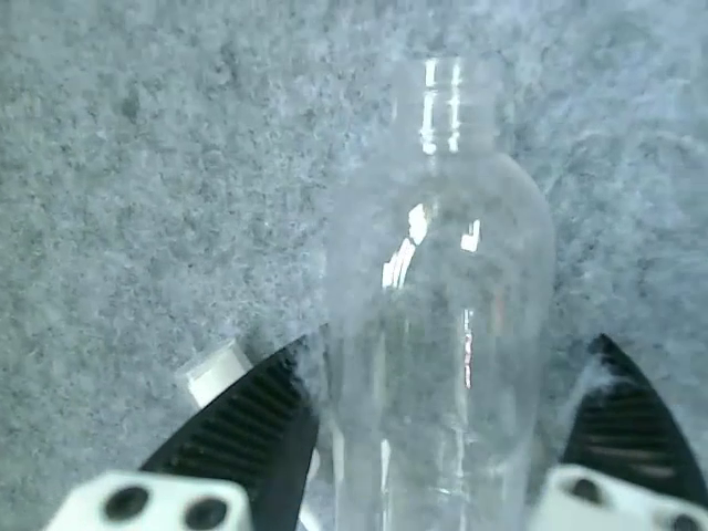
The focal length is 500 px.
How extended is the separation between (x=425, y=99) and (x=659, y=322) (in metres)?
0.07

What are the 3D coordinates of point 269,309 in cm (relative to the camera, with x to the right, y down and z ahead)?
(-2.2, 1.1, 12.8)

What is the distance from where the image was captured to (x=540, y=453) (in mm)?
122

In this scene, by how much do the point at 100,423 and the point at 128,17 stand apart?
115 millimetres

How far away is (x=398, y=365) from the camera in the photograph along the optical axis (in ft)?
0.39

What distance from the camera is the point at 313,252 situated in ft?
0.39

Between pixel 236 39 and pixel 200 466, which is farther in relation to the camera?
pixel 236 39

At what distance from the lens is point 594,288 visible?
4.31 inches

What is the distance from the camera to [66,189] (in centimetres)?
12.8

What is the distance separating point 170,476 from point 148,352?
6.7 cm

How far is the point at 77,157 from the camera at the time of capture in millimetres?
124

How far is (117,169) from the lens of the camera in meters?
0.12

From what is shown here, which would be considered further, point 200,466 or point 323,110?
point 323,110

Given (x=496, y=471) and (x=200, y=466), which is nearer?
(x=200, y=466)

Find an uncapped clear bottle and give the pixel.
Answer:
[443, 243]

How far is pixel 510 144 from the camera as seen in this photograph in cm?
10.2

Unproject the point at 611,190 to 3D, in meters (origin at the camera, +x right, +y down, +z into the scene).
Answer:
(0.052, -0.015, 0.102)

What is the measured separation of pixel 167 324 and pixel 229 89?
65 millimetres

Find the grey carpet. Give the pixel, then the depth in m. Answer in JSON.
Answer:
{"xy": [133, 167], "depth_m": 0.122}
